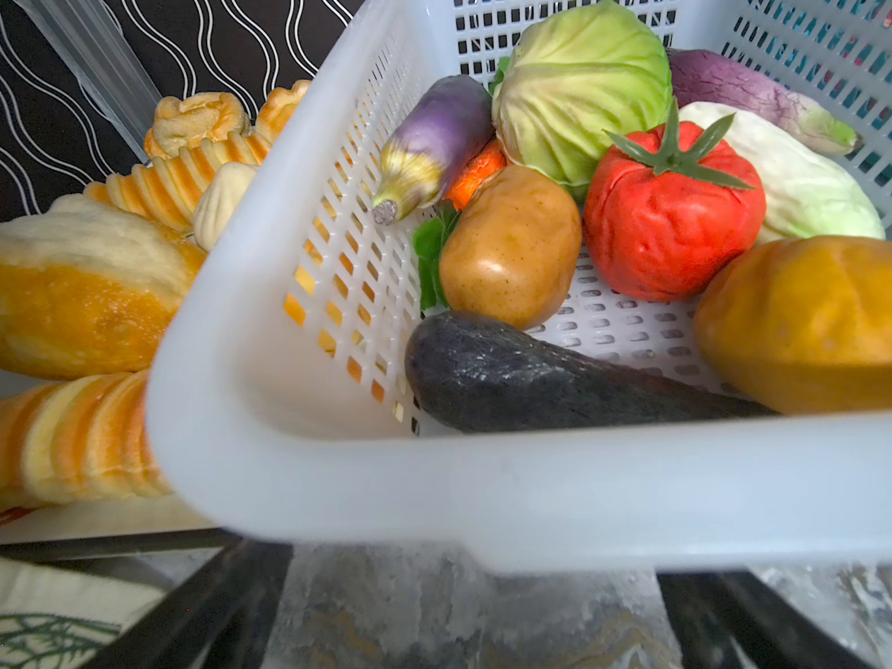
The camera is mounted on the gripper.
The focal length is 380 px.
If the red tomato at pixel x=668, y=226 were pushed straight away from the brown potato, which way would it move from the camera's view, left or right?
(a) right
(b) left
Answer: (a) right
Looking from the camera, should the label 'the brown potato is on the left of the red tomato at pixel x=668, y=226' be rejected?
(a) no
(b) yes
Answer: (a) no
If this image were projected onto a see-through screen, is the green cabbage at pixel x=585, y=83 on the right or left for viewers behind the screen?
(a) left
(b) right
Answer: (a) left
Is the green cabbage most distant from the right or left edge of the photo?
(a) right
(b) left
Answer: (b) left
